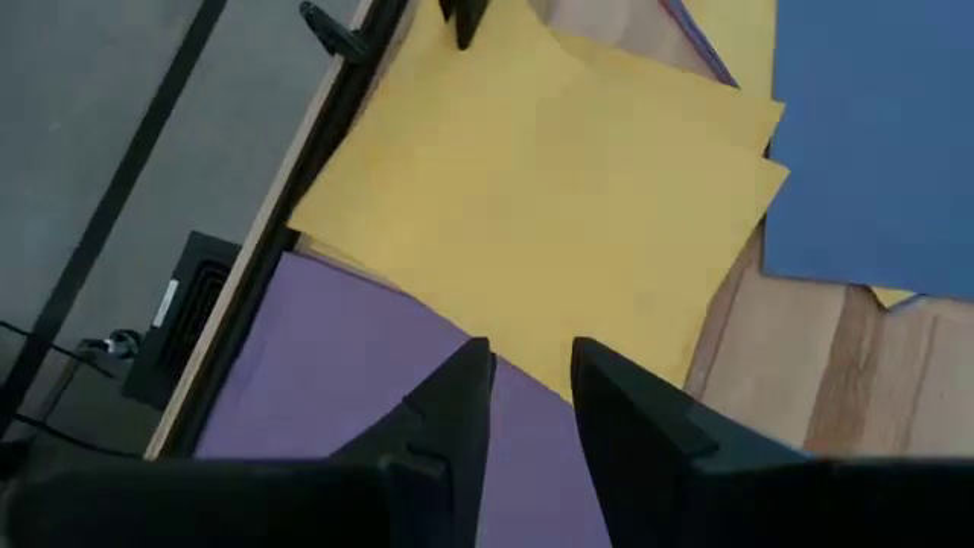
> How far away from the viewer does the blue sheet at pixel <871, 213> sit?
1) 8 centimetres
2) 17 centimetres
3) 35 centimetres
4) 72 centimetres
3
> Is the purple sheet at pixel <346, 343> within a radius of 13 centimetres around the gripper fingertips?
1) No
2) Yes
1
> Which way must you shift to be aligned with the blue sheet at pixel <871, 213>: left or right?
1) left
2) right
2
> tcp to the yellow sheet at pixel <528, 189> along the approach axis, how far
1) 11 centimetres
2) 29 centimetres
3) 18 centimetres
2
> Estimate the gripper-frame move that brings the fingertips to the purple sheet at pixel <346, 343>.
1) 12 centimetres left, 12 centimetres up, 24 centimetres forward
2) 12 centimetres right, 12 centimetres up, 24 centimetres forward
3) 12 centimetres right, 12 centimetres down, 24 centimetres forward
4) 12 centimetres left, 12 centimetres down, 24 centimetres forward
4
